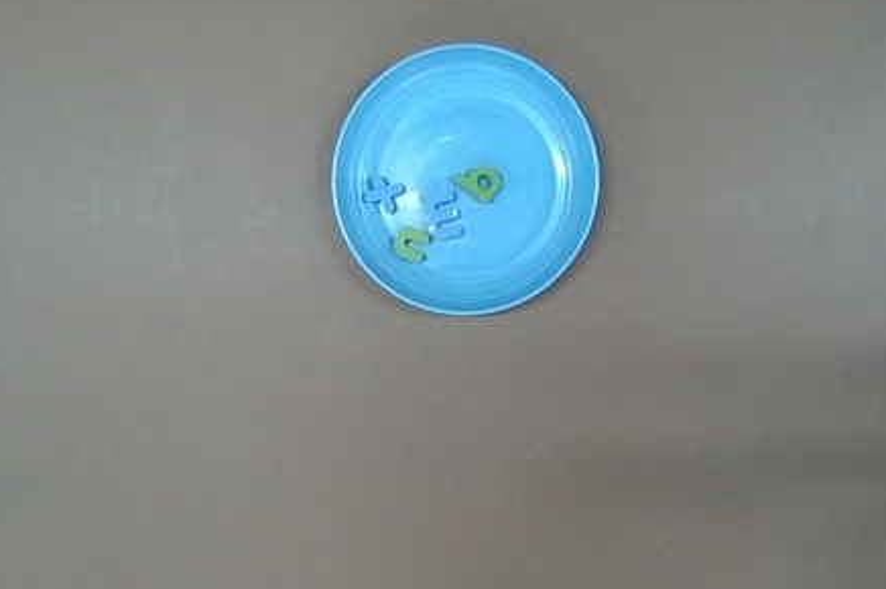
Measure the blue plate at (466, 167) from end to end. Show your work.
True size ≈ 19.8 cm
Endpoints: (465, 45), (465, 313)
Size in the image = 313 - 45 = 268 px
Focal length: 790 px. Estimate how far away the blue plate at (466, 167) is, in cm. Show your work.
Depth = focal length · true size / size in the image = 790 · 19.8 / 268 = 58.4 cm
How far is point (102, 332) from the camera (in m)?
0.628
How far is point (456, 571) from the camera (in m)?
0.649
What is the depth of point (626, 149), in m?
0.605
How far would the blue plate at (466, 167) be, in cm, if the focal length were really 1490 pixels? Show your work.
Depth = focal length · true size / size in the image = 1490 · 19.8 / 268 = 110.1 cm
